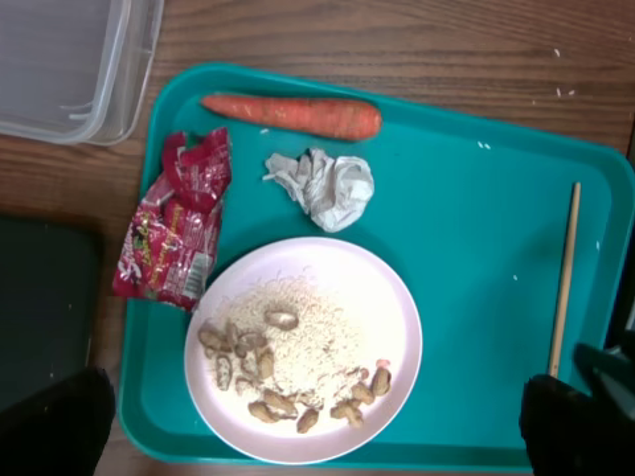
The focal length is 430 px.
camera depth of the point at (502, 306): 0.38 m.
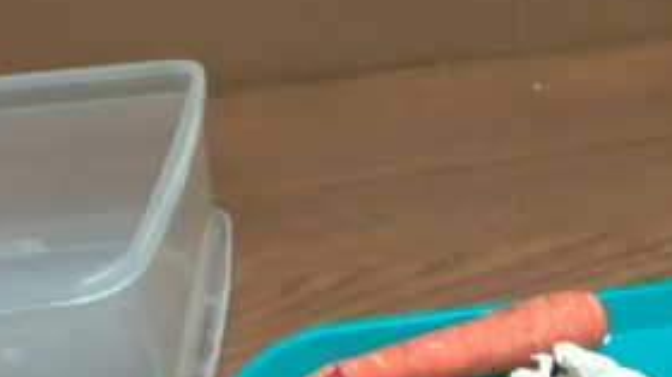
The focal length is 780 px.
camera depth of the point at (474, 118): 0.54 m.
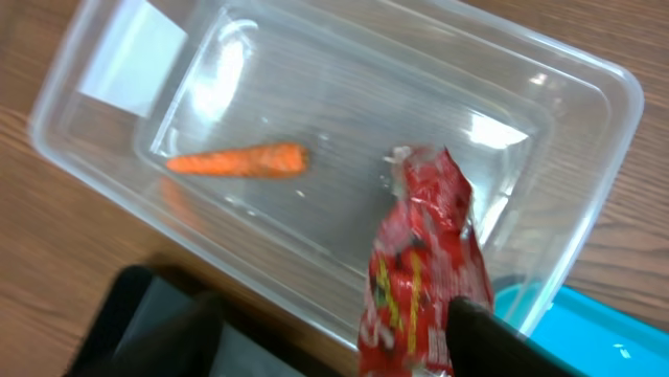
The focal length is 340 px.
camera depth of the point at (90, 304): 0.33 m.
